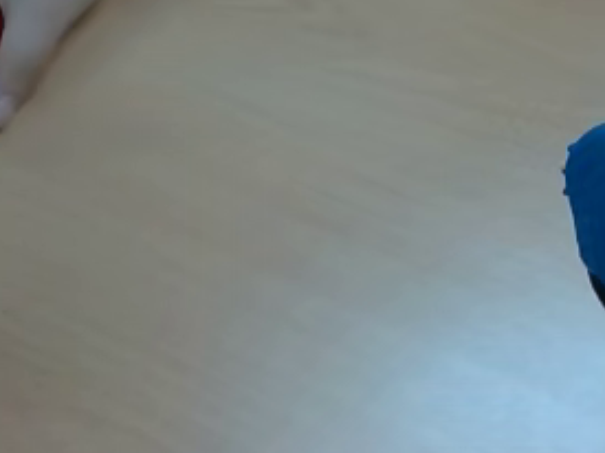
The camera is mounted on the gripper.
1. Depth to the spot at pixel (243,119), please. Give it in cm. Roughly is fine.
about 39 centimeters
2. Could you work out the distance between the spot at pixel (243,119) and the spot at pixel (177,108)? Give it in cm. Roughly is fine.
about 3 centimeters
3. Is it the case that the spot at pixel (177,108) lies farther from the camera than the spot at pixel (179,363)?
yes
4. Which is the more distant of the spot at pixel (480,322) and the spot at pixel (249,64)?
the spot at pixel (249,64)
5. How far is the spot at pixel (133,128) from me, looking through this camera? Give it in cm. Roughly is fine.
about 39 centimeters
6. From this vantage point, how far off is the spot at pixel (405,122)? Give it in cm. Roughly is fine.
about 40 centimeters
